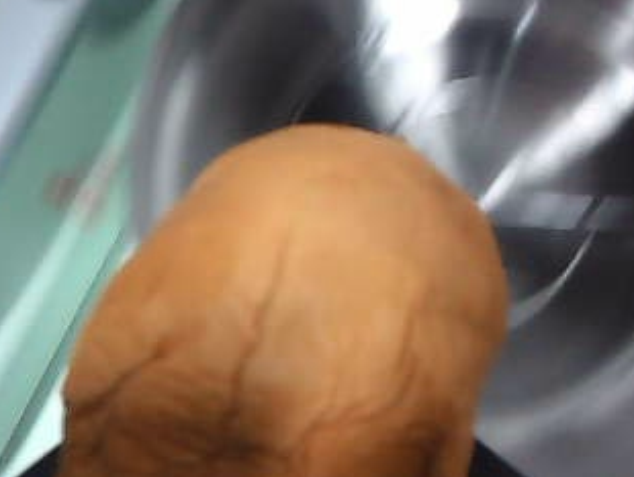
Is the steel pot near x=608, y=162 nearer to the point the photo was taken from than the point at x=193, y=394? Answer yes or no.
no
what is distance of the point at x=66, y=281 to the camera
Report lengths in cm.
around 25.6 cm
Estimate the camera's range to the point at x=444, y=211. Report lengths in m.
around 0.098 m
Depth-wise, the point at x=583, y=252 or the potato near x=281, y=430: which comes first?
the potato near x=281, y=430
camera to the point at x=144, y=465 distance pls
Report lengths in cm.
around 8.9 cm
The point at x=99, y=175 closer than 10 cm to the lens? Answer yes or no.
no
